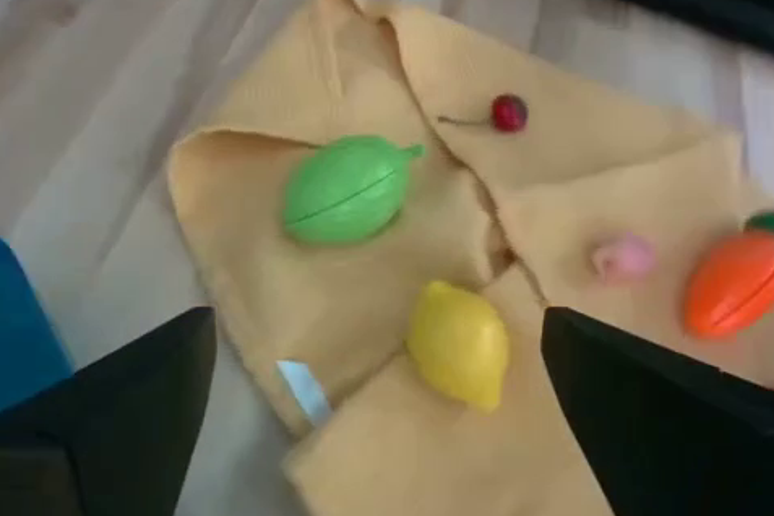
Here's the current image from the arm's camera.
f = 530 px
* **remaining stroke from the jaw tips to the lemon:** 9.9 cm.
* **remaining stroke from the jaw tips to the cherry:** 22.7 cm.
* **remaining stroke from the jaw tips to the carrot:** 14.9 cm.
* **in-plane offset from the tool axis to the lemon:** Right 3.7 cm, then down 6.4 cm.
